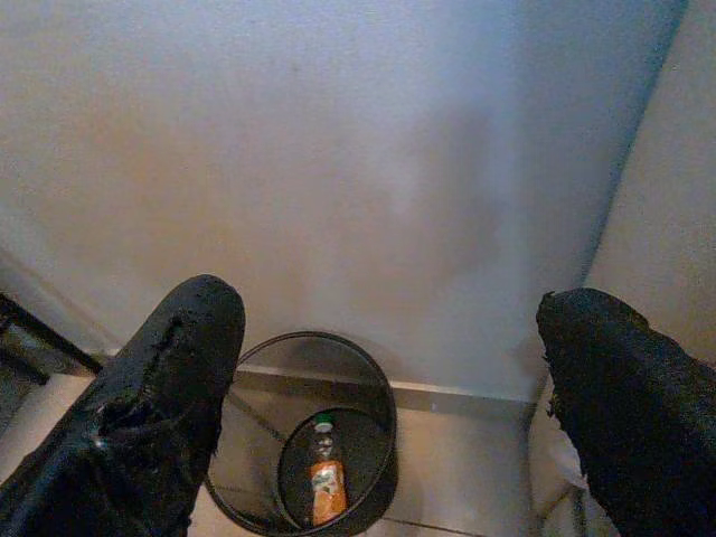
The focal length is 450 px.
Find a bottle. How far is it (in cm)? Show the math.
Position in the image: (327, 470)
Edge pixels: (310, 469), (342, 468)
Apparent size = sqrt((342 - 310)**2 + (469 - 468)**2) = 32 px
Actual size ~ 5.5 cm
Distance from the camera = focal length * actual size / apparent size = 450 * 5.5 / 32 = 77.3 cm
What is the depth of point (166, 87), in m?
0.364
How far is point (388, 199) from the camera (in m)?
0.415
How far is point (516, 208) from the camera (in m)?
0.391
